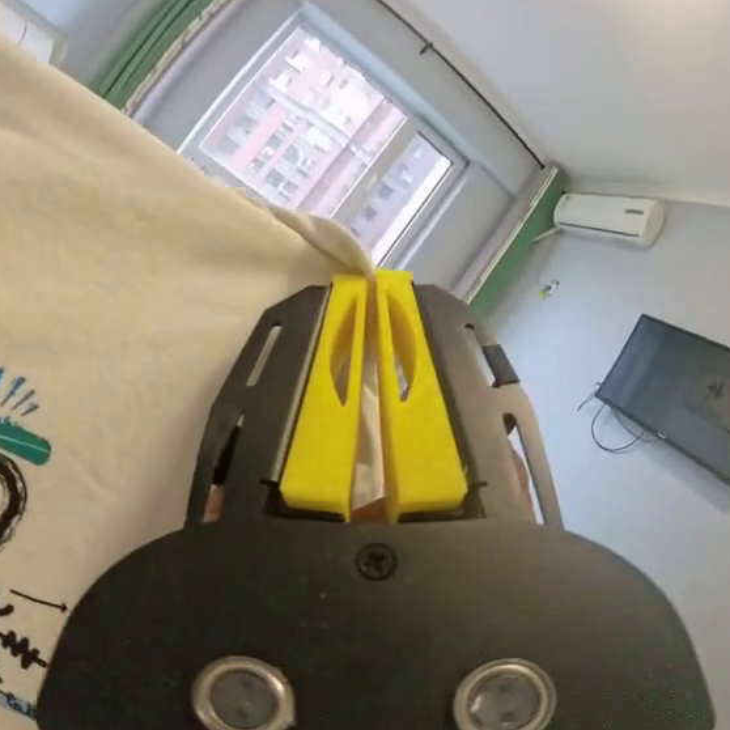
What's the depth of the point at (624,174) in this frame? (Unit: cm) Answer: 202.3 cm.
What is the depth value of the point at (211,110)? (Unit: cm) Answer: 201.5 cm.
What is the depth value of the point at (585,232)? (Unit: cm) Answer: 240.6 cm.
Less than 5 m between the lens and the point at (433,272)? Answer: Yes.
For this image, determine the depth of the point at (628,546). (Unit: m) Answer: 1.569 m.
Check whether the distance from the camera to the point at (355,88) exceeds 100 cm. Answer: Yes.
